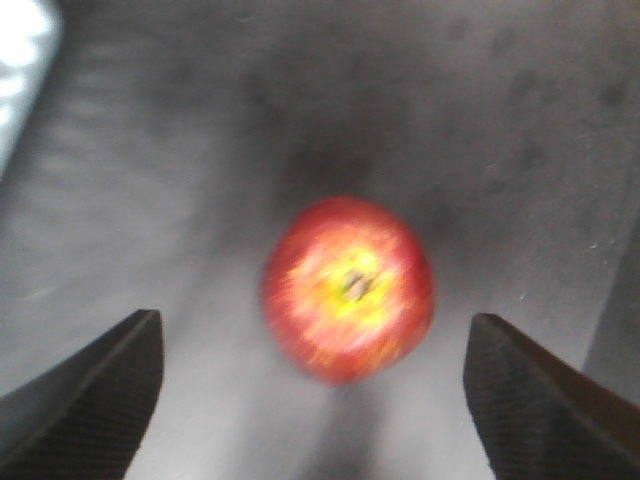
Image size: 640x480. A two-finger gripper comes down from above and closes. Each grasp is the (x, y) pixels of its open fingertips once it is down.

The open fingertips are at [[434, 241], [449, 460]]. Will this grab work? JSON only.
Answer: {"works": false, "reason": "slips"}

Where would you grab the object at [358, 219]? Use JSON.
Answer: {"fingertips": [[293, 198], [404, 378]]}

